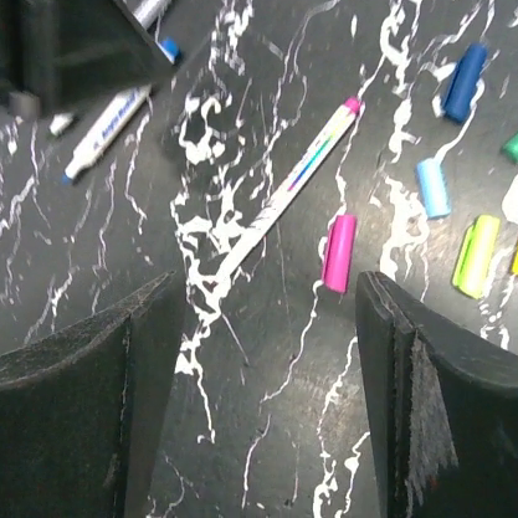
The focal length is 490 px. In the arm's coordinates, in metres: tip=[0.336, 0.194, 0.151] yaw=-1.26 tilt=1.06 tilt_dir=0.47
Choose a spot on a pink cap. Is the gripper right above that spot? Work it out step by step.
Pink cap: pixel (340, 232)
Going straight down, the gripper lands at: (331, 288)
Gap right in the image ≈ 0.005 m
Gap up in the image ≈ 0.030 m
Image right, in the arm's axes = (cos(yaw), sin(yaw)) = (cos(-1.26), sin(-1.26)) = (0.306, -0.952)
Image up, in the arm's axes = (-sin(yaw), cos(yaw)) = (0.952, 0.306)
Move = gap right * image right + gap up * image up = 0.005 * (0.306, -0.952) + 0.030 * (0.952, 0.306) = (0.030, 0.004) m
New position = tip + move = (0.336, 0.194) + (0.030, 0.004) = (0.366, 0.198) m
Length of the move = sqrt(0.030^2 + 0.004^2) = 0.030 m
Lined up (within 0.02 m)? 0.030 >= 0.02, so no
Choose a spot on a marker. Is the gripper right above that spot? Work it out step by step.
Marker: pixel (343, 119)
Going straight down, the gripper lands at: (331, 288)
Gap right in the image ≈ 0.007 m
Gap up in the image ≈ 0.094 m
Image right, in the arm's axes = (cos(yaw), sin(yaw)) = (cos(-1.26), sin(-1.26)) = (0.306, -0.952)
Image up, in the arm's axes = (-sin(yaw), cos(yaw)) = (0.952, 0.306)
Move = gap right * image right + gap up * image up = 0.007 * (0.306, -0.952) + 0.094 * (0.952, 0.306) = (0.092, 0.022) m
New position = tip + move = (0.336, 0.194) + (0.092, 0.022) = (0.428, 0.216) m
Length of the move = sqrt(0.092^2 + 0.022^2) = 0.095 m
Lined up (within 0.02 m)? 0.095 >= 0.02, so no
